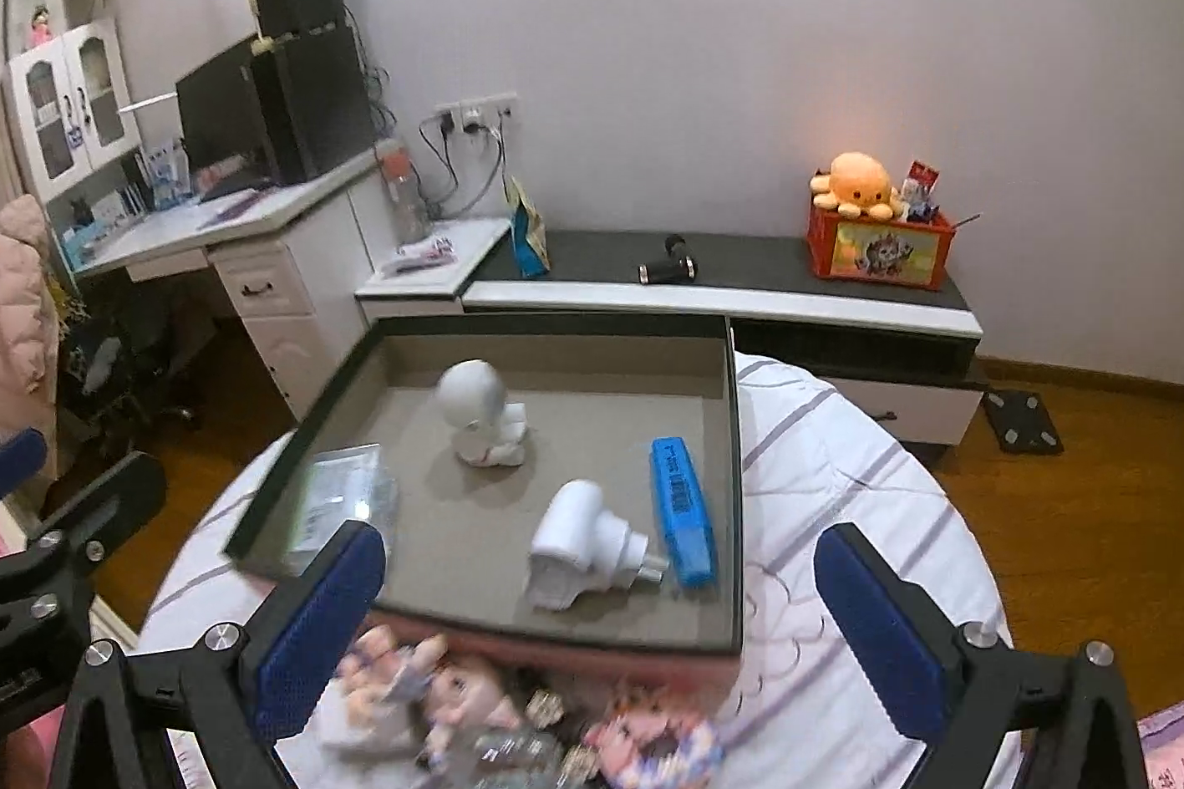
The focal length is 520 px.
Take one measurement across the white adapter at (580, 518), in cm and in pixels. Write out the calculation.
True span: about 5.6 cm
Endpoints: (570, 481), (600, 589)
Span in pixels = sqrt((600 - 570)^2 + (589 - 481)^2) = 112 px
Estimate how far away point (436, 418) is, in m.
0.377
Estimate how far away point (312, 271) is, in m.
1.032
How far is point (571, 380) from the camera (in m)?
0.389
